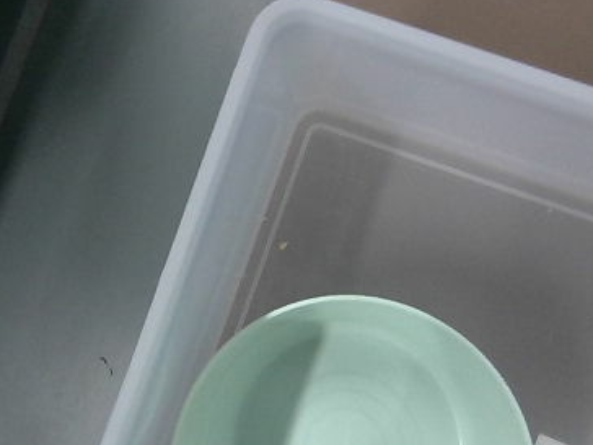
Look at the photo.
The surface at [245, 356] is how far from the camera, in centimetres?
28.5cm

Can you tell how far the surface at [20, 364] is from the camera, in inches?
44.5in

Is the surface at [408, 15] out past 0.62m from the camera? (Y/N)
N

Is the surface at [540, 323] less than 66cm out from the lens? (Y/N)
Y

